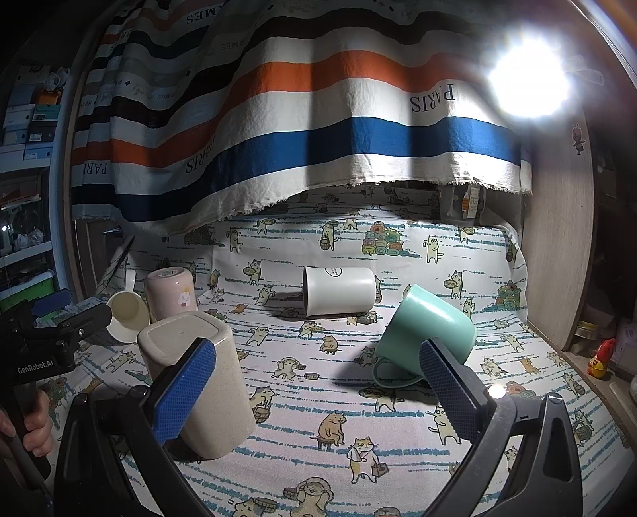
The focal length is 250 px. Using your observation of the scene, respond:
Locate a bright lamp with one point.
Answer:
(526,79)

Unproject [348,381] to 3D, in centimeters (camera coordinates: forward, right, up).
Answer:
(24.3, 3.3, -12.2)

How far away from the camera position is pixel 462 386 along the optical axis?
0.221ft

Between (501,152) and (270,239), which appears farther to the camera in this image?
(270,239)

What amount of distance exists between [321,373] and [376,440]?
107 mm

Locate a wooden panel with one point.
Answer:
(557,258)

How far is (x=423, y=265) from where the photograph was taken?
0.422 metres

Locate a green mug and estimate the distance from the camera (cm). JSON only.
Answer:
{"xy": [426, 330], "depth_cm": 21.0}

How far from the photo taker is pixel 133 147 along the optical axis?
16.30 inches

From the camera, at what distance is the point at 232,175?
0.346 meters

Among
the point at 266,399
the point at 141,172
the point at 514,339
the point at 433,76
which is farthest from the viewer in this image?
the point at 141,172

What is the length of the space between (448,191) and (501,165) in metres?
0.118

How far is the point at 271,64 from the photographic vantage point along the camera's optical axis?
0.974 feet

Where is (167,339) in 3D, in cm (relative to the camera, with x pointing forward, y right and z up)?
(13.8, -10.2, -4.8)

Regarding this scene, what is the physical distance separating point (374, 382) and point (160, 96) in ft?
2.643

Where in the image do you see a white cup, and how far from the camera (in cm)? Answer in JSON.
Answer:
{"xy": [339, 290], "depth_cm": 36.7}

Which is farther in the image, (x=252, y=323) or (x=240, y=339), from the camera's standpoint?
(x=252, y=323)

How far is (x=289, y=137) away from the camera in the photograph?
35.6cm

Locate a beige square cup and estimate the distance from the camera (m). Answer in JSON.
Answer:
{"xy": [223, 397], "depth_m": 0.140}

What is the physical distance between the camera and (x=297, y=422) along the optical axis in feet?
0.611

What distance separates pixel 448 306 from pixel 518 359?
16.5 centimetres

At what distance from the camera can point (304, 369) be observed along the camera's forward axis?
0.265 m
